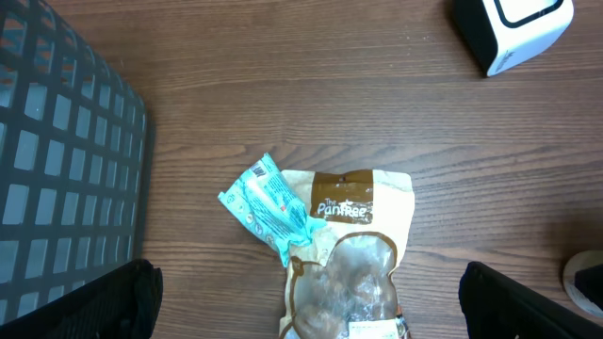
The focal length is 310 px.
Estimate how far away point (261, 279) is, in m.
0.357
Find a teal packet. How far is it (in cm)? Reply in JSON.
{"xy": [260, 201], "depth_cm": 33.4}
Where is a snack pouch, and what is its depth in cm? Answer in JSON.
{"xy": [340, 290], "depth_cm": 31.6}
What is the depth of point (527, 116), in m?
0.364
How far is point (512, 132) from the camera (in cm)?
36.2
